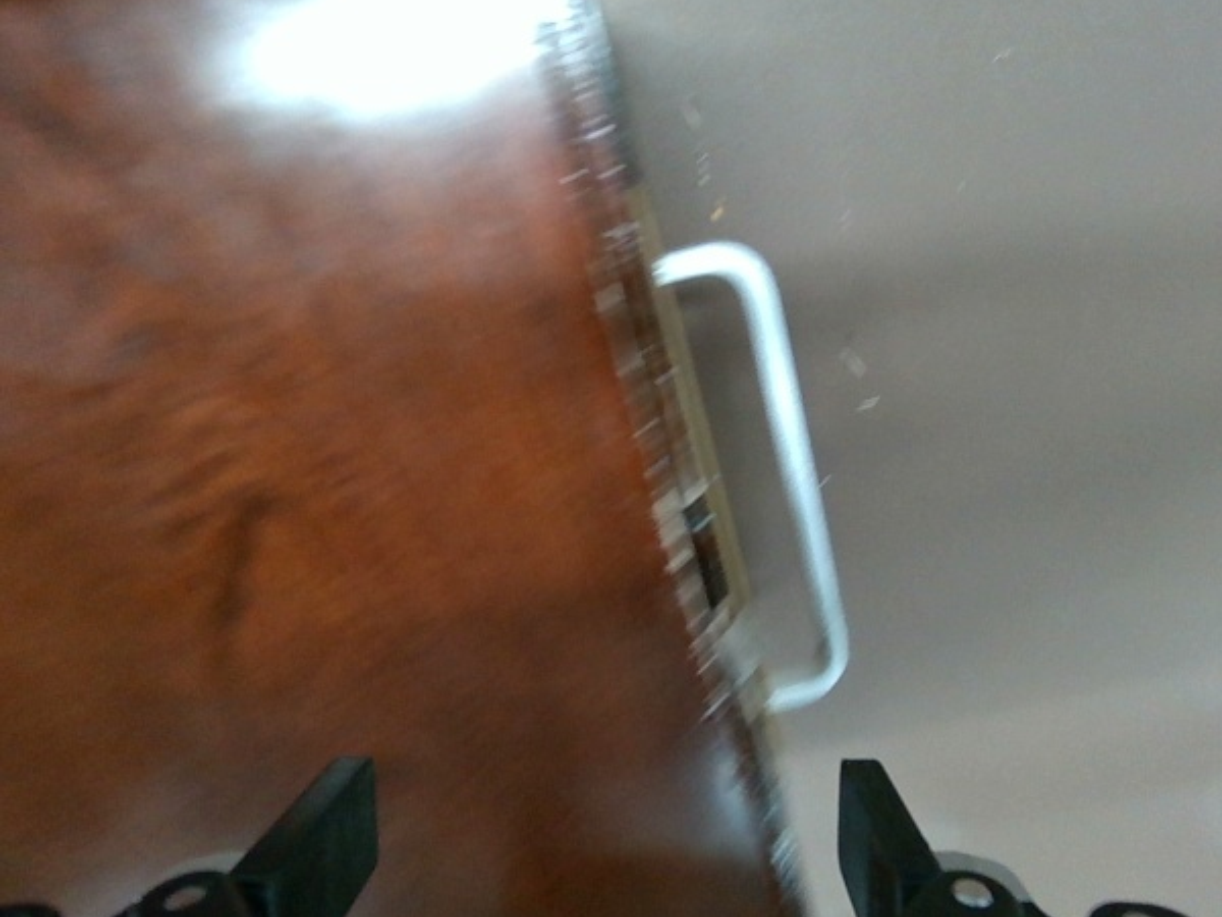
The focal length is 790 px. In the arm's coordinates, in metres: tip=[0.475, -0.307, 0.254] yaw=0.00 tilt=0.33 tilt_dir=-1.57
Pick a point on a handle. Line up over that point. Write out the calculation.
Handle: pixel (797, 471)
Going straight down, the gripper lands at: (619, 629)
Error right in the image ≈ 0.084 m
Error up in the image ≈ -0.045 m (measured in the arm's xy plane; from this camera angle, the point appears above the landing spot)
Image right, in the arm's axes = (cos(yaw), sin(yaw)) = (cos(0.00), sin(0.00)) = (1.000, 0.000)
Image up, in the arm's axes = (-sin(yaw), cos(yaw)) = (0.000, 1.000)
Move = error right · image right + error up · image up = 0.084 · (1.000, 0.000) + (-0.045) · (0.000, 1.000) = (0.084, -0.045) m
Target = tip + move = (0.475, -0.307) + (0.084, -0.045) = (0.559, -0.352) m
Distance to move = √(0.084² + (-0.045)²) = 0.095 m
Lined up before the move (within 0.02 m)? 0.095 ≥ 0.02, so no
